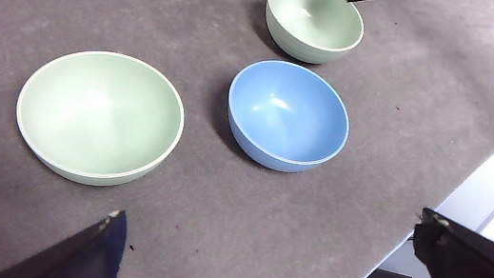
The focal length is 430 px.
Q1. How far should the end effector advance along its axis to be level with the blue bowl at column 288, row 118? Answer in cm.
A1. 37.7 cm.

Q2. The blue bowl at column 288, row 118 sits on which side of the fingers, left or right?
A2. Right.

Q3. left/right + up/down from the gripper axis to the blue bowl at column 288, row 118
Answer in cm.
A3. 1.8 cm right / 8.7 cm down.

